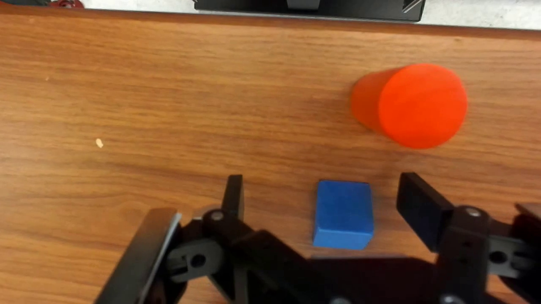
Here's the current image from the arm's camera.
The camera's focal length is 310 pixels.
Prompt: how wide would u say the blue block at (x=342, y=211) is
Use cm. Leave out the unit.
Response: 3.0

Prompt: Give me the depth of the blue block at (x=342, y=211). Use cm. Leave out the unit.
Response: 16.4

